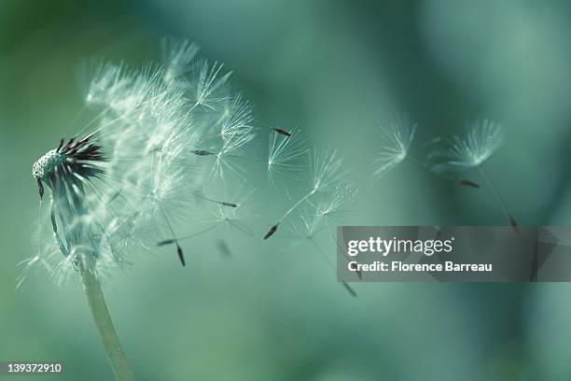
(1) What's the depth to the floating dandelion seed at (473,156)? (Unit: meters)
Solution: 0.169 m
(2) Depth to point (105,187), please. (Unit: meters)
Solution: 0.154 m
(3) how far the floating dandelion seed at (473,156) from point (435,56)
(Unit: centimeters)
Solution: 8.1 cm
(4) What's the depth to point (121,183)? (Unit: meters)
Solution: 0.153 m
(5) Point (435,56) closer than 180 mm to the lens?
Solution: no
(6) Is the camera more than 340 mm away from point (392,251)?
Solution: no
